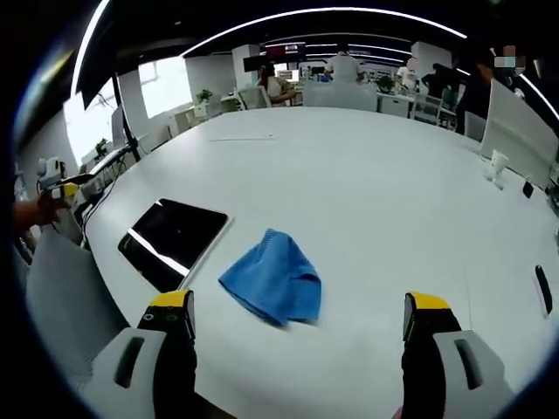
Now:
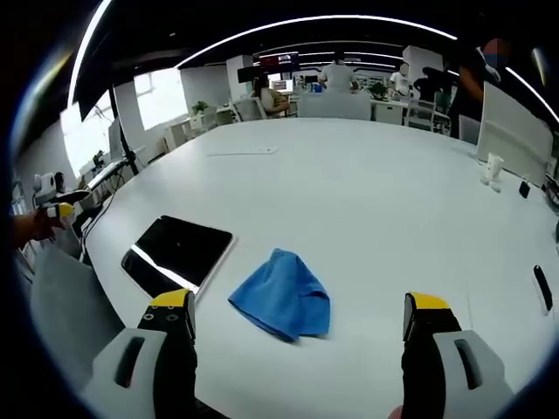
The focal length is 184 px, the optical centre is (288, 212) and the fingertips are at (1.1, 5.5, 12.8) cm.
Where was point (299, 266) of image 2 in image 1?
[291, 248]
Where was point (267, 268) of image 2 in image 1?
[259, 248]
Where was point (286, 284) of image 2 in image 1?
[277, 265]
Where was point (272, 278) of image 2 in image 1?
[264, 259]
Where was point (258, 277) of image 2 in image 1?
[249, 257]
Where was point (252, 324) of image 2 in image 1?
[241, 305]
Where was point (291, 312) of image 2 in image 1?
[280, 295]
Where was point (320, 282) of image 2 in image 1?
[311, 264]
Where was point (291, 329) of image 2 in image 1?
[279, 312]
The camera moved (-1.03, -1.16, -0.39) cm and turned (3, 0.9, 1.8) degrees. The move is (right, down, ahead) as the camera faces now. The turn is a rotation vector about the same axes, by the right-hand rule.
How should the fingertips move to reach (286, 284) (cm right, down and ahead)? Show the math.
Same point in image 1: (277, 265)
Lens distortion: small
Without the rotation = (277, 265) rotated by (-3, -0.9, -1.8) degrees = (276, 276)
Disparity in x = 276 - 286 = -10 px
Pixels from centre = 276 - 288 = -12 px
Depth = (focal length * move right - pixels from centre * move ahead) / disparity = (184 * (-1.03) - (-12) * (-0.39)) / (-10) = (-189.52 - 4.68) / (-10) = -194.2 / (-10) = 19.4 cm
Right of the camera ≈ -0.3 cm
Down from the camera ≈ 8.1 cm
From the fingertips = (right, down, depth) - fingertips = (-0.3, 8.1, 19.4) - (1.1, 5.5, 12.8) = (-1.4, 2.6, 6.6) cm
Between the fingers? no
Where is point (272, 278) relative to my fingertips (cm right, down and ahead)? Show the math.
Same point in image 1: (264, 259)
Lens distortion: small
Without the rotation = (264, 259) rotated by (-3, -0.9, -1.8) degrees = (262, 270)
Disparity in x = 262 - 272 = -10 px
Pixels from centre = 262 - 288 = -26 px
Depth = (focal length * move right - pixels from centre * move ahead) / disparity = (184 * (-1.03) - (-26) * (-0.39)) / (-10) = (-189.52 - 10.14) / (-10) = -199.66 / (-10) = 20.0 cm
Right of the camera ≈ -1.8 cm
Down from the camera ≈ 7.6 cm
From the fingertips = (right, down, depth) - fingertips = (-1.8, 7.6, 20.0) - (1.1, 5.5, 12.8) = (-2.9, 2.1, 7.2) cm
Between the fingers? no
